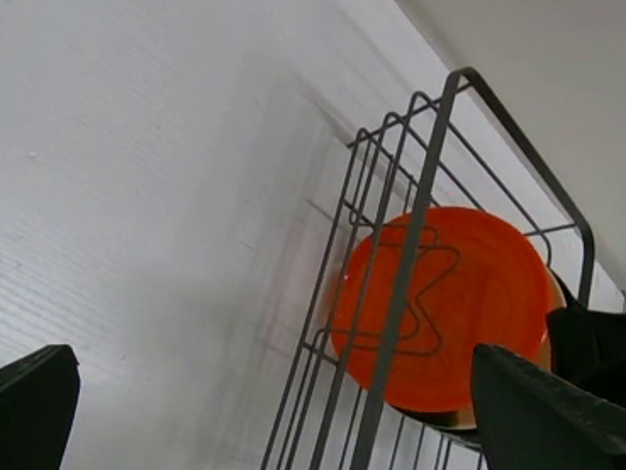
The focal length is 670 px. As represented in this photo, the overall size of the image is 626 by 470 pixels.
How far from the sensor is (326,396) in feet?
1.56

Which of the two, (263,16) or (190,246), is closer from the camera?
(190,246)

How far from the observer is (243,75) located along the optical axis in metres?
0.45

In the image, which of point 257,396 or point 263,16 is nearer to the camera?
point 257,396

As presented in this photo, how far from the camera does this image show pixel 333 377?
1.584ft

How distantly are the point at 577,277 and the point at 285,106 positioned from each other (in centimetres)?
53.8

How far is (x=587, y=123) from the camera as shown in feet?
2.26

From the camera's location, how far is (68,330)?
33.7cm

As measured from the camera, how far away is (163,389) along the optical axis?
376 mm

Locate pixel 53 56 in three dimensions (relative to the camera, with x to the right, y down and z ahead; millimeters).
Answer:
(-135, -92, 347)

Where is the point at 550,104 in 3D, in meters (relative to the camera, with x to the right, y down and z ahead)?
(0.237, -0.129, 0.679)

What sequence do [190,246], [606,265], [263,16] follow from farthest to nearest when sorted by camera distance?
1. [606,265]
2. [263,16]
3. [190,246]

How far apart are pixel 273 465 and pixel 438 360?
130mm

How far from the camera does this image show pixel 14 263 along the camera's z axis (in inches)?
12.58

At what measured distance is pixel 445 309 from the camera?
44.4 centimetres

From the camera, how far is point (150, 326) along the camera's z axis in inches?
14.70

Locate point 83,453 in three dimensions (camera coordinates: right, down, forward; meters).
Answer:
(-0.120, 0.114, 0.335)

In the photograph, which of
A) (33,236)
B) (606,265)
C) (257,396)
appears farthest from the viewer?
(606,265)

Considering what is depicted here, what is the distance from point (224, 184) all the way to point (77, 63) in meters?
0.11

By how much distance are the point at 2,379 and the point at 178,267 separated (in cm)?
27.9

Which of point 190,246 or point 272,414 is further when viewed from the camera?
point 272,414

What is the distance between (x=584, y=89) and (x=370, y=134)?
253 millimetres

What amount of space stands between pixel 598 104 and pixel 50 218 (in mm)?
537
